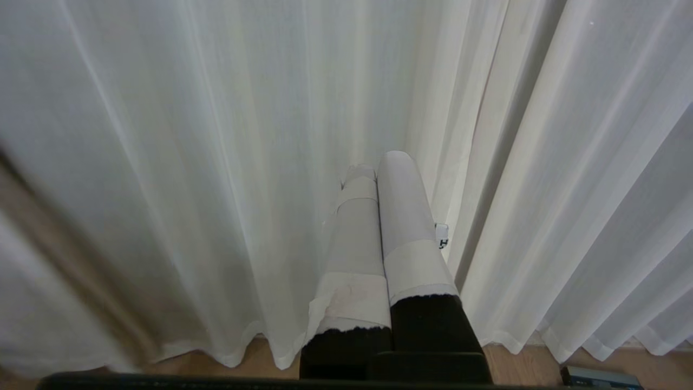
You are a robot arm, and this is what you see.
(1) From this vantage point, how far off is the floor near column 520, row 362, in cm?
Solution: It's about 116.0 centimeters away.
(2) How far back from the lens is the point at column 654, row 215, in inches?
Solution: It's roughly 30.0 inches from the lens.
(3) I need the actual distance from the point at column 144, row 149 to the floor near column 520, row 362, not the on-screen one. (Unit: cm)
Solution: Around 125.8 centimeters, point to point.
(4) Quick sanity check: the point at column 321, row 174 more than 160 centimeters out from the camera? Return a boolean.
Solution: false
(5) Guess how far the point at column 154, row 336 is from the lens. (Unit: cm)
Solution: Close to 104.6 centimeters.
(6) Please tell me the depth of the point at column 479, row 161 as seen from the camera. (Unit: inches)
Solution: I'd say 24.7 inches.
